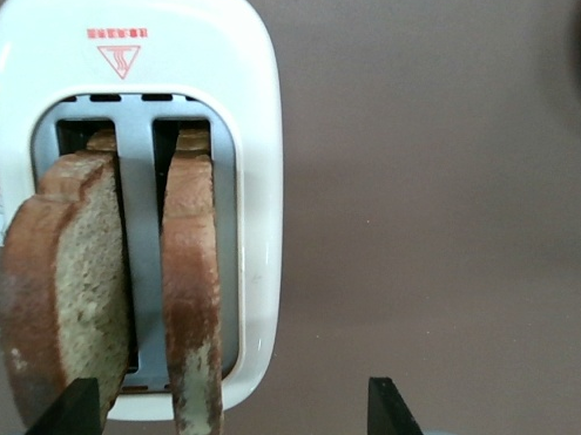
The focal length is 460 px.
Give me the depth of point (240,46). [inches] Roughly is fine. 7in
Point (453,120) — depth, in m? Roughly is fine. 0.37m
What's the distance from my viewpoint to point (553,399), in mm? 468mm
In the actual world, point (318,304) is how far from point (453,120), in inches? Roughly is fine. 8in
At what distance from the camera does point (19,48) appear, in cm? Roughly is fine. 18cm
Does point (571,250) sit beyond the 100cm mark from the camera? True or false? false
